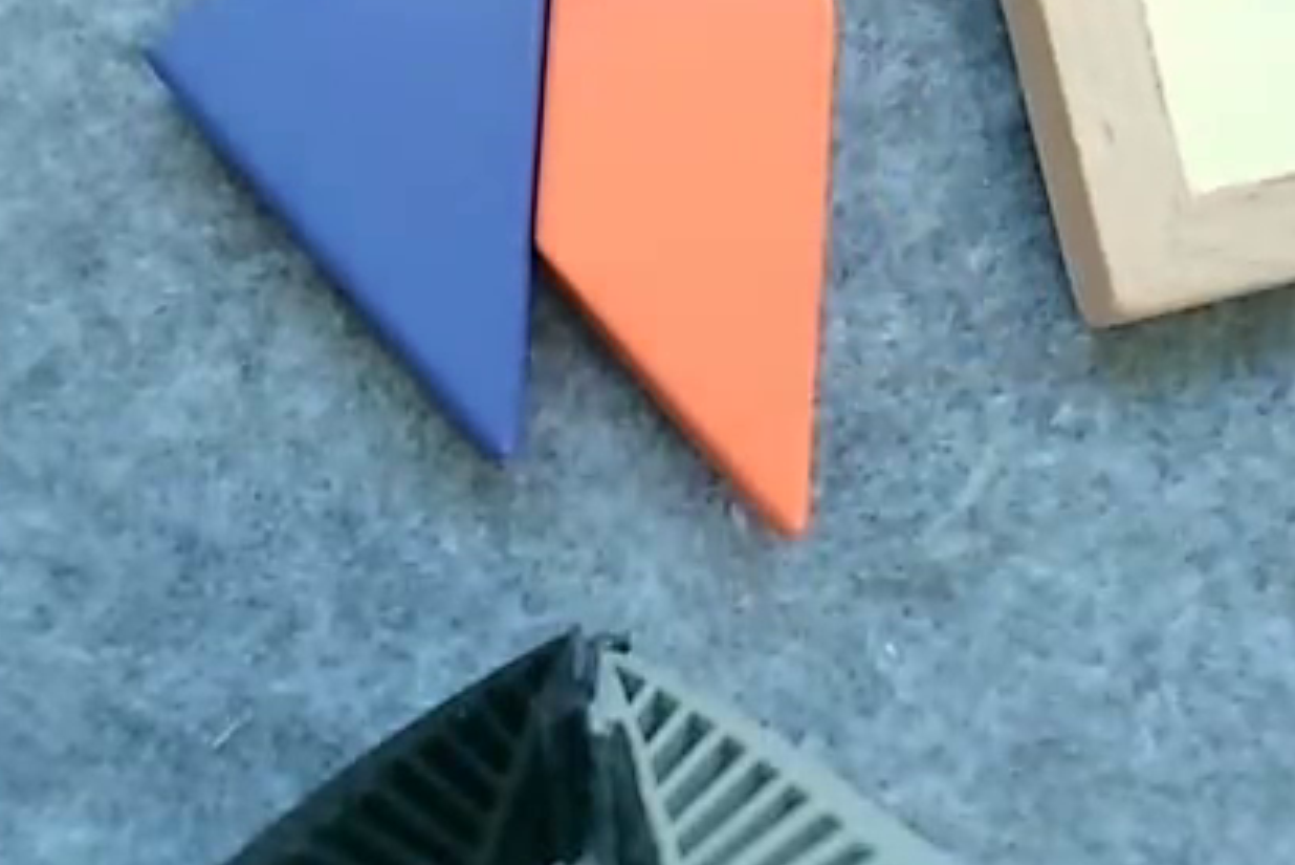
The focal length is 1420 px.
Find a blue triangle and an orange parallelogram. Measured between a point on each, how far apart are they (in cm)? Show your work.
Blue triangle: at (359, 70), depth ≈ 11.9 cm
Orange parallelogram: at (696, 33), depth ≈ 12.2 cm
Difference across the image ≈ 2.9 cm
Depth difference = 12.2 - 11.9 = 0.3 cm
Distance = √(difference across the image² + depth difference²) = √(2.9² + 0.3²) = 2.9 cm
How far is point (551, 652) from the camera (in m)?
0.123
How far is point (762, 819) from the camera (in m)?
0.098
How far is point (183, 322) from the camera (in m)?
0.127
